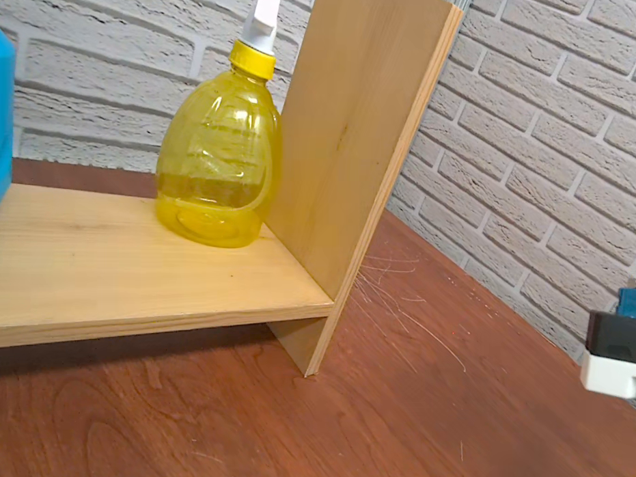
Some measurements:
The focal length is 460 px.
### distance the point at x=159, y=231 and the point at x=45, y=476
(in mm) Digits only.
187

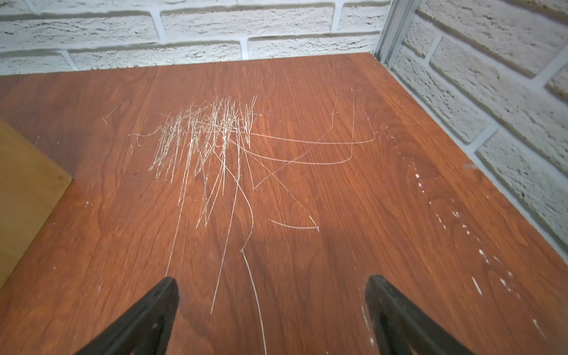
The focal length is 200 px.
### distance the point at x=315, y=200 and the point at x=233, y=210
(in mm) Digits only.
80

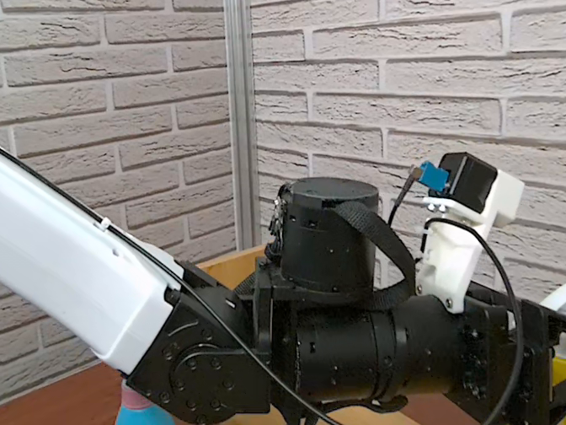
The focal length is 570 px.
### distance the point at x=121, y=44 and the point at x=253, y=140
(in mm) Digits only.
294

